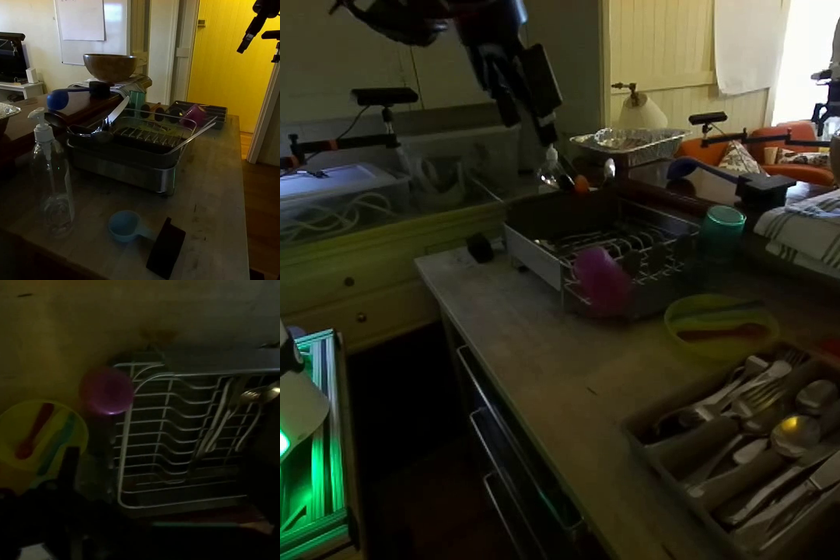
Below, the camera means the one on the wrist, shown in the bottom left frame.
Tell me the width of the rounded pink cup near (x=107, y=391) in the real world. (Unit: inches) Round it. I'd say 3 in.
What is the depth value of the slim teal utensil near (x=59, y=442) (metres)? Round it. About 0.60 m.
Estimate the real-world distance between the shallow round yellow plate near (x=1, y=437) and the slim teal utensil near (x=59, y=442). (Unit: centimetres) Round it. It comes to 11 cm.
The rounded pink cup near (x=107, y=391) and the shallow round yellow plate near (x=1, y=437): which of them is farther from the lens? The shallow round yellow plate is further.
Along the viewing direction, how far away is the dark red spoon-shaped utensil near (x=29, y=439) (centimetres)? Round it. About 58 cm.
